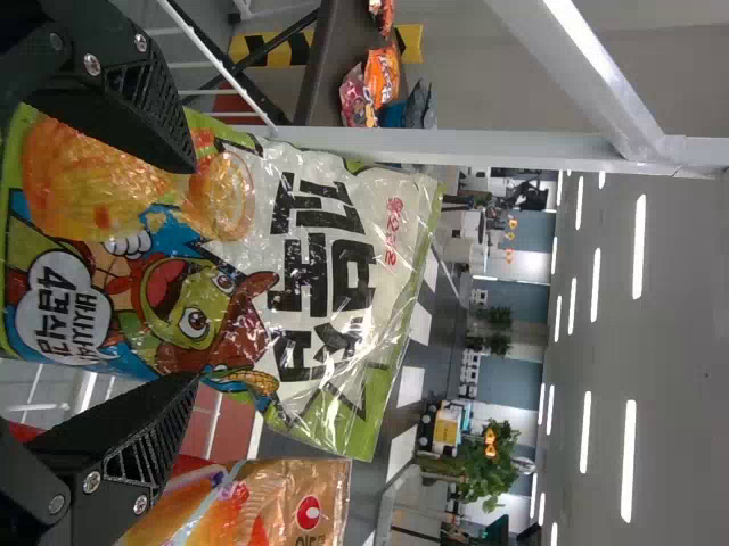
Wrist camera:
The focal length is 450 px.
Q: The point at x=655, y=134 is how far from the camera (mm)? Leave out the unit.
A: 210
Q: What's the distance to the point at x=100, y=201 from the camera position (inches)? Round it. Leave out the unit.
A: 8
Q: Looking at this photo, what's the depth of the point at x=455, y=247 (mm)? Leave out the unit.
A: 7557
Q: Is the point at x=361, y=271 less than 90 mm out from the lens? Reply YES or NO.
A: NO.
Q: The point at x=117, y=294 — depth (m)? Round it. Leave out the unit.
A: 0.20
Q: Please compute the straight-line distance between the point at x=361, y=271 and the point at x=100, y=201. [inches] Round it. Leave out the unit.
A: 5
